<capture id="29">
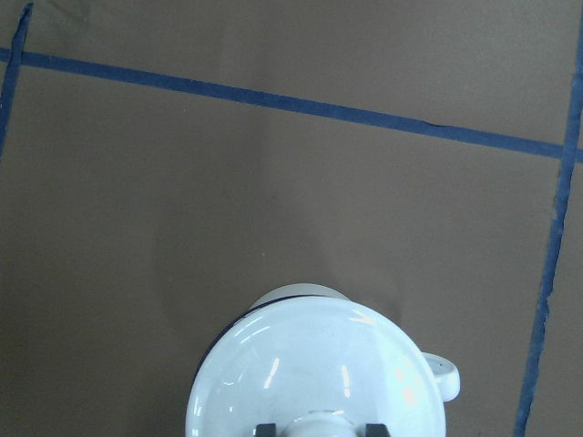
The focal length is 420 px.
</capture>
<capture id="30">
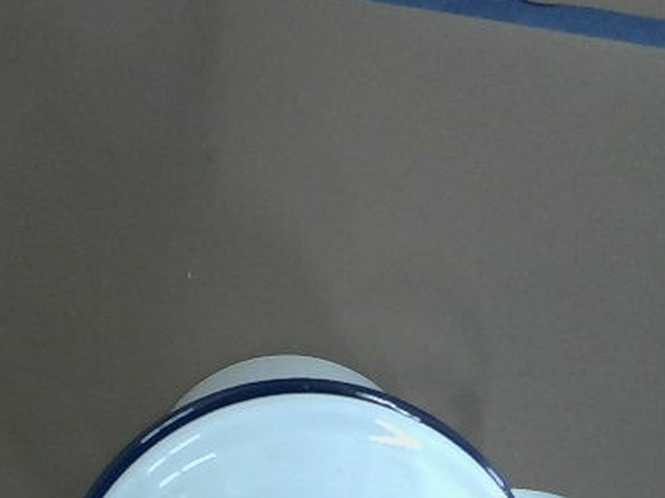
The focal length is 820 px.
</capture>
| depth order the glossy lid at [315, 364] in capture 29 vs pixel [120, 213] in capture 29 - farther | Pixel [120, 213] in capture 29 |
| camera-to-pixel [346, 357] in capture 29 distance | 0.168 meters |
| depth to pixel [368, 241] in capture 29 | 0.295 meters |
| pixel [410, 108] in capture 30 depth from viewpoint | 0.283 meters |
